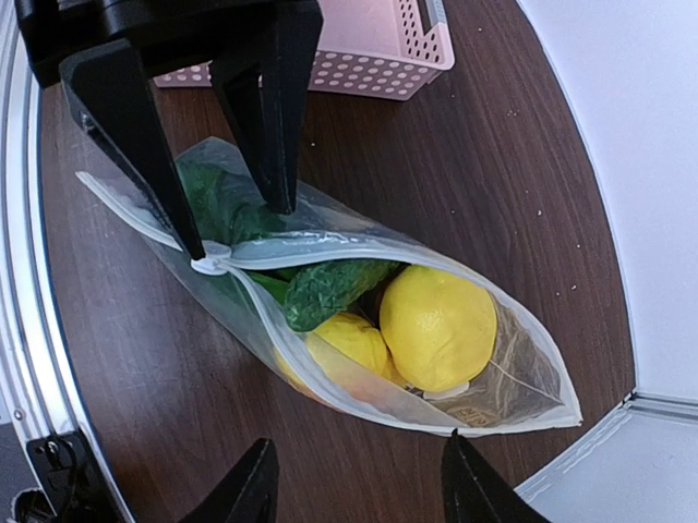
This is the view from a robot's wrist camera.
Input: the camera and the spot at <43, 369> less than 140 millimeters apart? True or false?
Output: False.
Input: The spot at <431, 96> and the spot at <245, 67>: which of them is farther from the lens?
Output: The spot at <431, 96>.
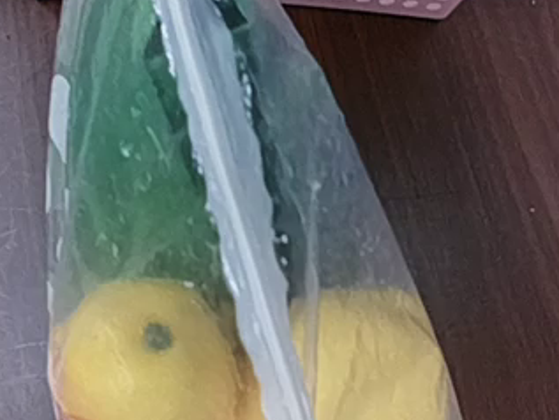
Input: the camera and the spot at <13, 119> less than 200 millimeters apart? True or false?
Output: False.
Input: The spot at <454, 6> and the spot at <136, 232>: which of them is farther from the lens?
Output: The spot at <454, 6>.
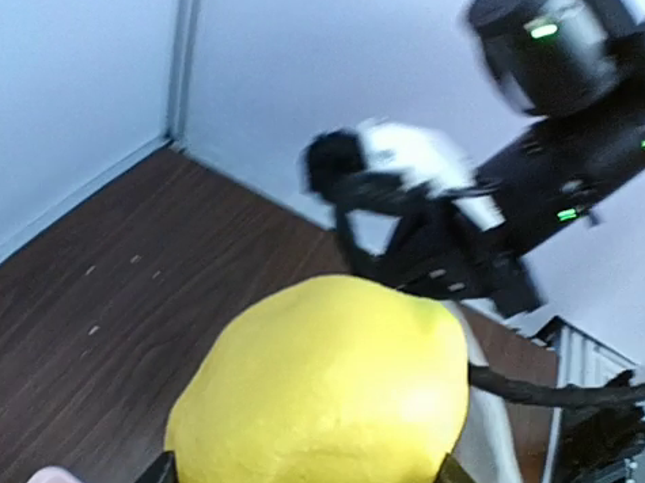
Input: the camera and the spot at <504, 120> less than 860 millimeters apart? True or false?
Output: True.
Input: The spot at <459, 376> and the spot at <220, 22>: which of them is farther from the lens?
Output: The spot at <220, 22>.
